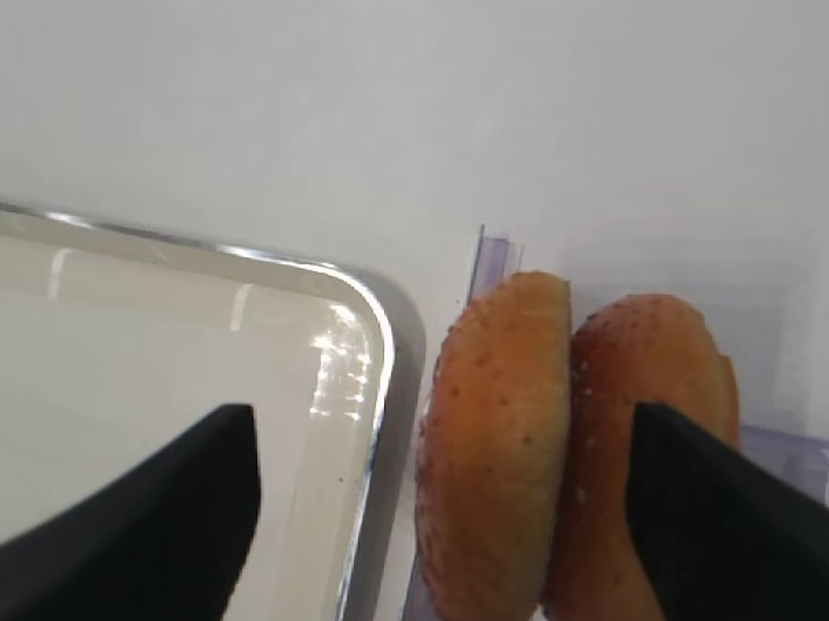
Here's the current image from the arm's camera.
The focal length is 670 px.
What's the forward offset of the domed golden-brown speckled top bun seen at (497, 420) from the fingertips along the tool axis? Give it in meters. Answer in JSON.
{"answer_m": 0.009}
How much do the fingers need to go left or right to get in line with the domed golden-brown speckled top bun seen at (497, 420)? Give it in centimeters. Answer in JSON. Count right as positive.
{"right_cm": 1.1}
